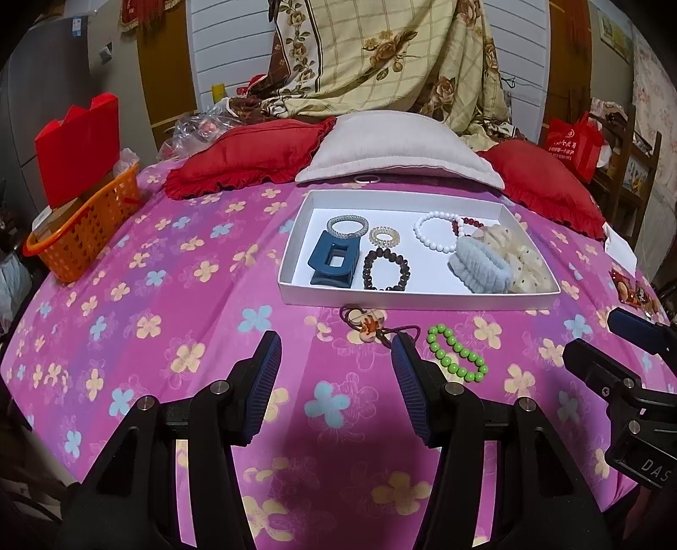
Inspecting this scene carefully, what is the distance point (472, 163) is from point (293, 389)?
50.0 cm

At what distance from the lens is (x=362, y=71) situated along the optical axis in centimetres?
74.1

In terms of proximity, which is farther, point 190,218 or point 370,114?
point 370,114

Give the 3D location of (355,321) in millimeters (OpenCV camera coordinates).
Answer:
(20, 43, 248)

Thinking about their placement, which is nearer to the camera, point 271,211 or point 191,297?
point 191,297

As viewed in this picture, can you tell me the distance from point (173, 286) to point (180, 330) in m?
0.081

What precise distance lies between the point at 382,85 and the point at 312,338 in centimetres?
91.8

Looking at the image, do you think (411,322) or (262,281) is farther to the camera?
(262,281)

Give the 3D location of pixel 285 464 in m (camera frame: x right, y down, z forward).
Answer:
(-0.038, 0.144, 0.161)

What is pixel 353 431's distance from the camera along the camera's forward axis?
0.591ft

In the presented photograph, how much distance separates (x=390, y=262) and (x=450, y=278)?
2.98 inches

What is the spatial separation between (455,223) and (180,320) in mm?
400

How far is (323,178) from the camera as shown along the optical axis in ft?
1.531

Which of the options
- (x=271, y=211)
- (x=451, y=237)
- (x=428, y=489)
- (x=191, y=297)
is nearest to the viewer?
(x=428, y=489)

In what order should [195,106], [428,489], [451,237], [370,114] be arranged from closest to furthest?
1. [428,489]
2. [451,237]
3. [370,114]
4. [195,106]

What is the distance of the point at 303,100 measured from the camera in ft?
2.531

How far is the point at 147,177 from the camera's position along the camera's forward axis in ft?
1.881

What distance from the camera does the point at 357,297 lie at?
0.254m

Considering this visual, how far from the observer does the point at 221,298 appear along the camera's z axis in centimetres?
28.3

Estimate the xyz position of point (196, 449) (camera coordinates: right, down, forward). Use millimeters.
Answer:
(-35, 44, 49)

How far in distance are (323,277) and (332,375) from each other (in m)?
0.110

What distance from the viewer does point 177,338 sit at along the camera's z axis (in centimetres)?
24.3

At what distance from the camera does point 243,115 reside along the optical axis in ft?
2.530
